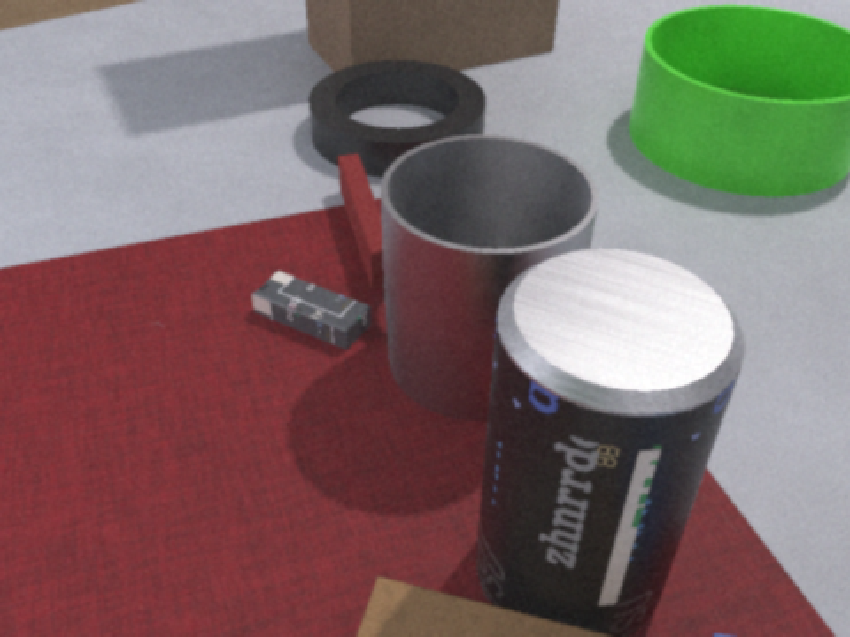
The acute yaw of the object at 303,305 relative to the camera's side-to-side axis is 29 degrees.
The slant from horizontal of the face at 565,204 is 89 degrees.
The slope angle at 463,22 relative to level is 90 degrees.
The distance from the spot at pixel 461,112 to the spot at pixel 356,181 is 10 cm.
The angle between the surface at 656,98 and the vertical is 0 degrees.
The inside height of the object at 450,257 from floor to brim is 9 cm.
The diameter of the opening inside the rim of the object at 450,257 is 8 cm.
